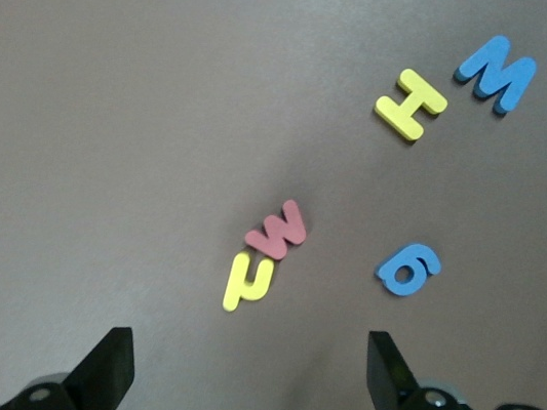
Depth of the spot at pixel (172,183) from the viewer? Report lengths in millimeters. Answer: about 237 millimeters
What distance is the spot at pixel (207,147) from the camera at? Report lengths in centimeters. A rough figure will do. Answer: about 24 centimeters
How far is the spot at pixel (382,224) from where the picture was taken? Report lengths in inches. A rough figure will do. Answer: about 9 inches
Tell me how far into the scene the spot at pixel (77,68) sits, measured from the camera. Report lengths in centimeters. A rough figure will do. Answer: about 24 centimeters
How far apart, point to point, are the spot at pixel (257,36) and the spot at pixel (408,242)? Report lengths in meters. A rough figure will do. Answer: about 0.15 meters
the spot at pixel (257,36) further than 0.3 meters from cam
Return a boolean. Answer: false
